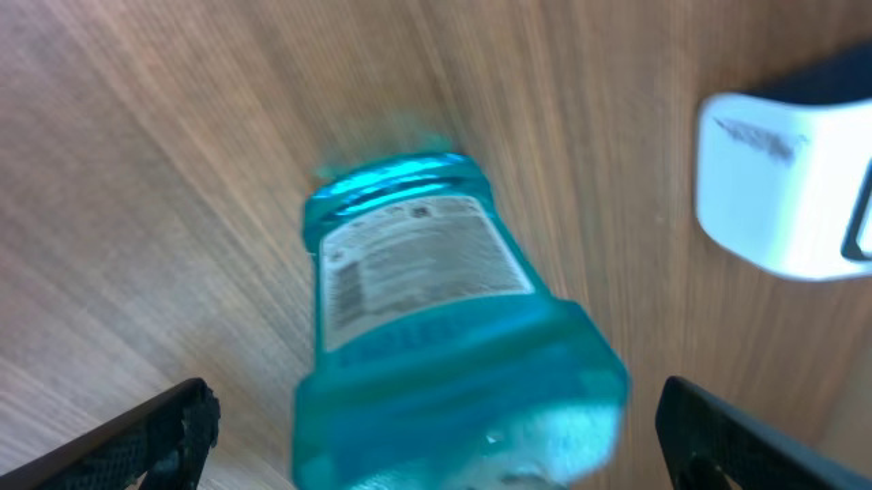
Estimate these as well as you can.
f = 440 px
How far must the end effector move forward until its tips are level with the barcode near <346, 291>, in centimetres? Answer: 4.5 centimetres
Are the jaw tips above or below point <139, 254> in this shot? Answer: below
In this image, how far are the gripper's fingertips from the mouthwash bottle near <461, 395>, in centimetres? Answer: 0.7 centimetres
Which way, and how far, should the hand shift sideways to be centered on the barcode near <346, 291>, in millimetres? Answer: 27 millimetres left
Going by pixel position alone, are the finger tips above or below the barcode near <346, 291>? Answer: below
